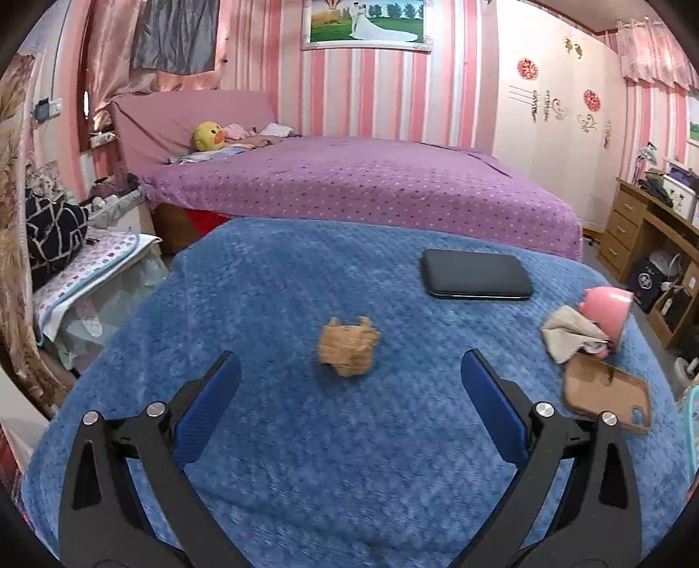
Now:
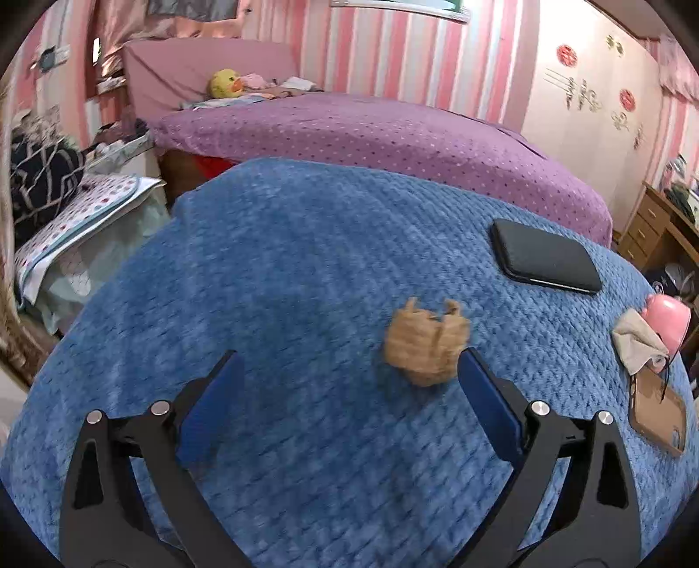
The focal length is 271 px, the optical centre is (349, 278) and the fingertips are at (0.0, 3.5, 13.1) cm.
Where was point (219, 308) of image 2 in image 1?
[211, 333]
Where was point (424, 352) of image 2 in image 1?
[338, 351]
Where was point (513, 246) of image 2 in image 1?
[438, 270]
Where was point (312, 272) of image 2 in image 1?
[273, 306]
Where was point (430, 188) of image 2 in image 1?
[373, 231]
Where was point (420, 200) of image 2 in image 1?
[361, 244]
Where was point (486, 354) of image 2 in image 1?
[401, 355]
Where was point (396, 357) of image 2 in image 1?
[323, 356]
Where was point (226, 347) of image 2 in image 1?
[216, 357]
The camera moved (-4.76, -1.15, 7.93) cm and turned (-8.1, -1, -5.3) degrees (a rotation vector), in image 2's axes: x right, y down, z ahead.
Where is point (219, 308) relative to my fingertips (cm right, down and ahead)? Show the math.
Match in image 1: (211, 333)
Lens distortion: too large to triangulate
Depth ~ 16.4 cm
Right of the camera ~ -8.6 cm
Down from the camera ~ 2.0 cm
Offset = (right, down, depth) - fingertips = (-8.6, 2.0, 16.4) - (0.0, 3.5, 13.1) = (-8.6, -1.5, 3.3) cm
Between the fingers? no
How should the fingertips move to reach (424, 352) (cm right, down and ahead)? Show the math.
Match in image 1: (338, 351)
Lens distortion: small
Without the rotation = (338, 351) rotated by (8.1, 1, 5.3) degrees = (338, 310)
Disparity in x = 338 - 424 = -86 px
Pixels from centre = 338 - 349 = -11 px
Depth = (focal length * move right - pixels from centre * move ahead) / disparity = (271 * (-4.76) - (-11) * 7.93) / (-86) = (-1289.96 - (-87.23)) / (-86) = -1202.73 / (-86) = 14.0 cm
Right of the camera ~ 4.1 cm
Down from the camera ~ 4.1 cm
Offset = (right, down, depth) - fingertips = (4.1, 4.1, 14.0) - (0.0, 3.5, 13.1) = (4.1, 0.6, 0.9) cm
Between the fingers? maybe
